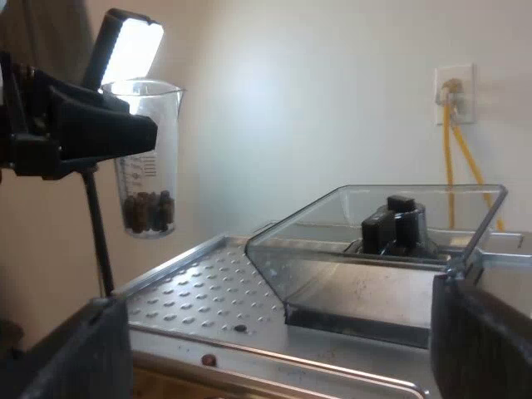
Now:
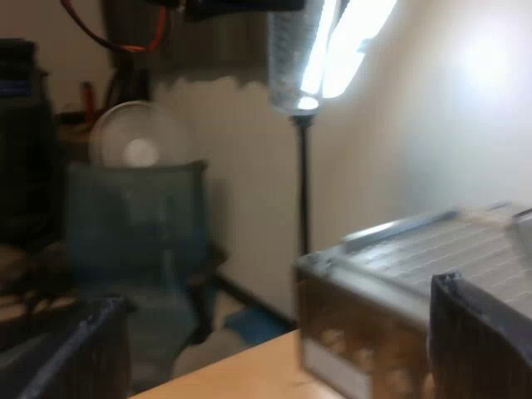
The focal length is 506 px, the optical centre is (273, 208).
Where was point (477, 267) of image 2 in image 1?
[242, 289]
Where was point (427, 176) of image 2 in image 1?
[221, 205]
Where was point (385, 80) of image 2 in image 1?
hidden
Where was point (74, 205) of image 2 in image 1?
out of view
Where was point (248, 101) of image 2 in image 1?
hidden
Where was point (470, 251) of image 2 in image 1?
[238, 275]
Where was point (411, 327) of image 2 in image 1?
[179, 367]
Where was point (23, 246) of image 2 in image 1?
out of view
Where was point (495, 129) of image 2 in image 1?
[268, 153]
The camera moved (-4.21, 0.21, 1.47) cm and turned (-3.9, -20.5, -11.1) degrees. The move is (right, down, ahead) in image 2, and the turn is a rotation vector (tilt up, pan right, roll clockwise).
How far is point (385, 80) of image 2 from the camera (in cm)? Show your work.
Same point in image 1: hidden, so can't triangulate
Estimated depth ≈ 139.3 cm
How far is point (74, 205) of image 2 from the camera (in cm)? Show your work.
Same point in image 1: out of view, so can't triangulate
Estimated depth ≈ 158.8 cm
